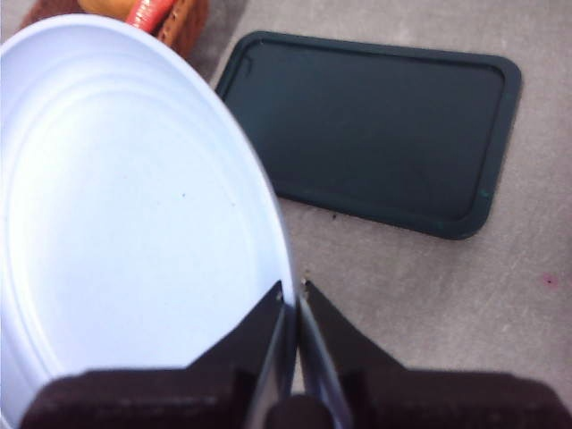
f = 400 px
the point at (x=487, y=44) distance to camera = 354 millimeters.
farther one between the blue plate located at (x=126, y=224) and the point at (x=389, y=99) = The point at (x=389, y=99).
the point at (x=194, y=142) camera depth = 147 millimeters.
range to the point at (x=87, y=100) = 165 millimeters.
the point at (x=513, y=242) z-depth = 294 millimeters.
